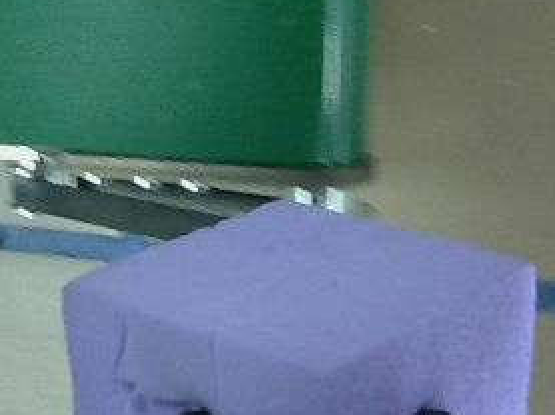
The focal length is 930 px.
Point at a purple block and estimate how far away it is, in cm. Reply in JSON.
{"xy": [313, 325], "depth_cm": 14.6}
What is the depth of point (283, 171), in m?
0.222
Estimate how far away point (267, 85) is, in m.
0.221
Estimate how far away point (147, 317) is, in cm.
15.3
